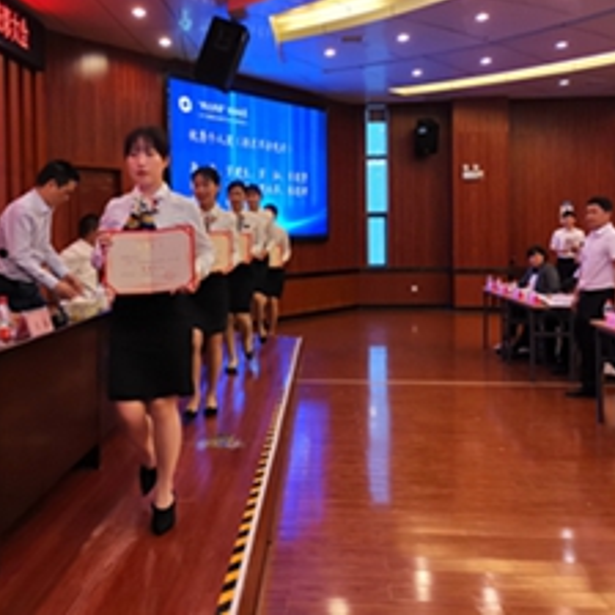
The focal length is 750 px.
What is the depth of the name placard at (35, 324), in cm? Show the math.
Endpoints: (19, 327), (52, 320)
True size ≈ 14.4 cm
Size in the image = √((52 − 19)² + (327 − 320)²) = 34 px
Depth = focal length × true size / size in the image = 750 × 14.4 / 34 = 317.6 cm
